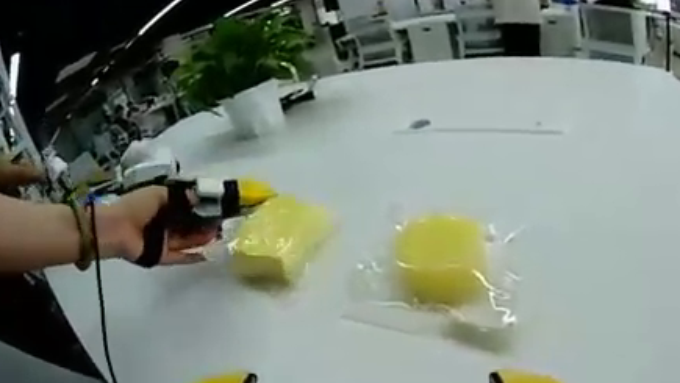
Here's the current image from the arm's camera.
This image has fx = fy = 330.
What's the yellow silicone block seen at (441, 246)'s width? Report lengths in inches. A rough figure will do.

3 in

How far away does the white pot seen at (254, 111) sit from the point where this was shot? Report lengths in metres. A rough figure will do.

0.75 m

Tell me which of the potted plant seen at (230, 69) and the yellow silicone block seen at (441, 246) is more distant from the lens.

the potted plant

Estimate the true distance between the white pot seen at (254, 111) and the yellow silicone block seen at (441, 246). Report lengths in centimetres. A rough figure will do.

67 cm

